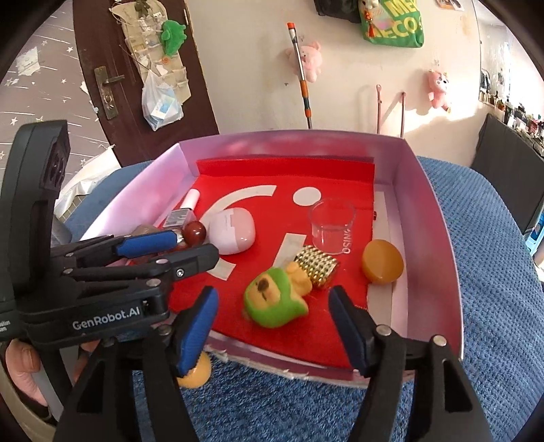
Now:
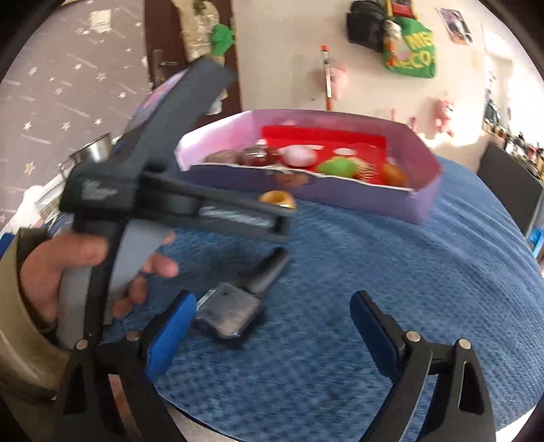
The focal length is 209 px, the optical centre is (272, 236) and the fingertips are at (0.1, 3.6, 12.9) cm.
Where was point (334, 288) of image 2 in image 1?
out of view
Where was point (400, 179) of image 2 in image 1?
[386, 282]
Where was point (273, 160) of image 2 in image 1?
[199, 242]
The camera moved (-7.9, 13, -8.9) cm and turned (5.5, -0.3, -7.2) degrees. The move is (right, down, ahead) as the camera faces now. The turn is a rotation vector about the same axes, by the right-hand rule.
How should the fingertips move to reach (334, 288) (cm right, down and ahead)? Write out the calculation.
Match in image 1: out of view, so can't triangulate
Estimated depth ~ 14.0 cm
Right of the camera ~ 4.4 cm
Down from the camera ~ 3.7 cm
From the fingertips = (right, down, depth) - fingertips = (4.4, 3.7, 14.0) - (0.1, 3.6, 12.9) = (4.3, 0.1, 1.1) cm
Between the fingers? maybe
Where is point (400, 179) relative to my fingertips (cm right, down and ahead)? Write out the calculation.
Match in image 1: (386, 282)
Lens distortion: too large to triangulate
Estimated depth ~ 22.6 cm
Right of the camera ~ 16.5 cm
Down from the camera ~ -7.4 cm
From the fingertips = (right, down, depth) - fingertips = (16.5, -7.4, 22.6) - (0.1, 3.6, 12.9) = (16.4, -11.0, 9.7) cm
Between the fingers? no
